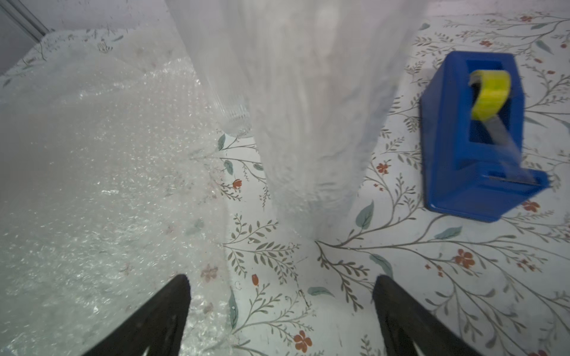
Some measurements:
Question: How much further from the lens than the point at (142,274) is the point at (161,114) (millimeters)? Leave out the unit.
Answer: 103

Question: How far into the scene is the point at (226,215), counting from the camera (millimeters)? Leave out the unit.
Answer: 229

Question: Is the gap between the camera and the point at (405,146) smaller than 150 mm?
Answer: No

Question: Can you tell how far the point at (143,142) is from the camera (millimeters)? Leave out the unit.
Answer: 292

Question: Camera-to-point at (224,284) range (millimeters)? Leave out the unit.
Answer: 197

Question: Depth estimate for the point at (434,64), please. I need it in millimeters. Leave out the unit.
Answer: 298

